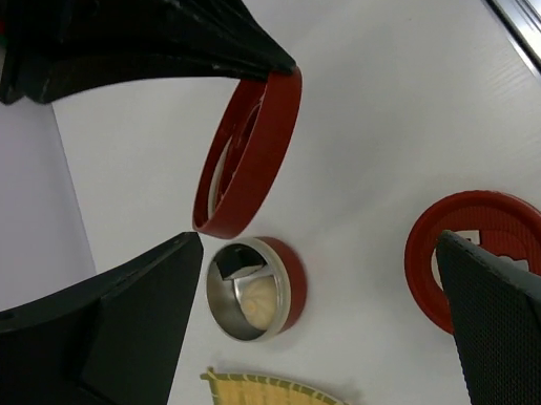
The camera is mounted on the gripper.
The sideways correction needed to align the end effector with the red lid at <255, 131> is 3cm left.
